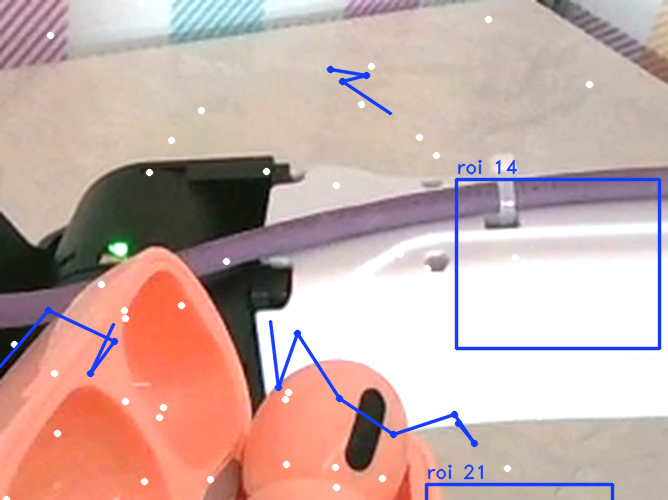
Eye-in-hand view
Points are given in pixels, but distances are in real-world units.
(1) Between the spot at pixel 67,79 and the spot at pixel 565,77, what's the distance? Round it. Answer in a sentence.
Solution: Between the spot at pixel 67,79 and the spot at pixel 565,77, the distance is 41cm.
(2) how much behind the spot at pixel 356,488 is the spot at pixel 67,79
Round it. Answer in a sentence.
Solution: The distance from the camera to the spot at pixel 67,79 minus the distance to the spot at pixel 356,488 comes out to 62cm.
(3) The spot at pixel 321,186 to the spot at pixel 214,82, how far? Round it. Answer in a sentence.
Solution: The 3D distance between the spot at pixel 321,186 and the spot at pixel 214,82 comes to 49cm.
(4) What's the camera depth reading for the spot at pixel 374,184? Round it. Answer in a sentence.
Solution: From the viewpoint of this photo, the spot at pixel 374,184 is 26cm away.
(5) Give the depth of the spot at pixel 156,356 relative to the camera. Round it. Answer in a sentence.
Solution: The z-distance from the camera to the spot at pixel 156,356 is 9cm.
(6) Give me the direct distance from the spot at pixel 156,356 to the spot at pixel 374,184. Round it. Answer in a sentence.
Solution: The real-world distance between the spot at pixel 156,356 and the spot at pixel 374,184 is approximately 17cm.
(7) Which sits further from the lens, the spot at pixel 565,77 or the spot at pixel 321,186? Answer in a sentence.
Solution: Of the spot at pixel 321,186 and the spot at pixel 565,77, the more remote from the camera is the spot at pixel 565,77.
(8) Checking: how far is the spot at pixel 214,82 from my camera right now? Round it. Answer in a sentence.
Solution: The photo places the spot at pixel 214,82 at a depth of 74cm.
